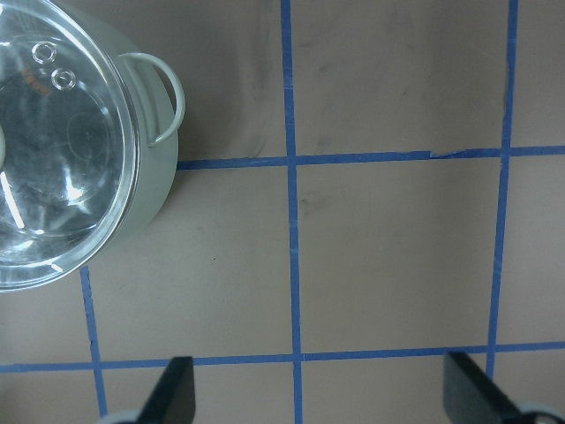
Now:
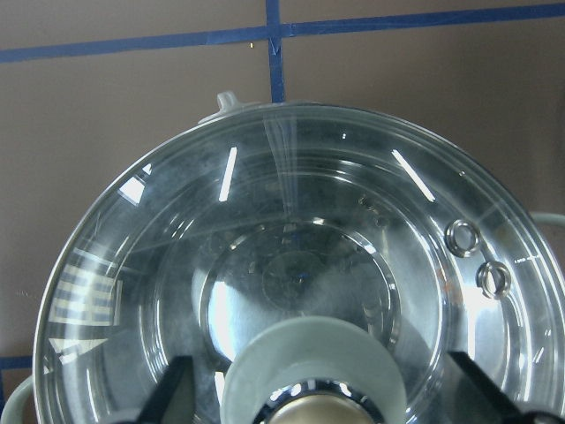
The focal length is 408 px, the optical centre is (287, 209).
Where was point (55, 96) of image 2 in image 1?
out of view
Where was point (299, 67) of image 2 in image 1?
out of view
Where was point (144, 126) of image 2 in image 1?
out of view
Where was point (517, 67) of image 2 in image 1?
out of view
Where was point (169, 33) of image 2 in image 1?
out of view
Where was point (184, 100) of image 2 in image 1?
out of view
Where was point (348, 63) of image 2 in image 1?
out of view
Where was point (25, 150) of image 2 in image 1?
out of view
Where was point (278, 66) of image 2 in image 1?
out of view
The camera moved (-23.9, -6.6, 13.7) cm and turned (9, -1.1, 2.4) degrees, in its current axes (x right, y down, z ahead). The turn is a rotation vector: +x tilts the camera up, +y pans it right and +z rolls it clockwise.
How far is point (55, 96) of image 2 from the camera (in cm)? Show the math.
Match in image 1: out of view, so can't triangulate
Depth by eye ≈ 30.7 cm
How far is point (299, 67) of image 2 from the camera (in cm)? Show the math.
Match in image 1: out of view, so can't triangulate
Depth by eye ≈ 30.6 cm
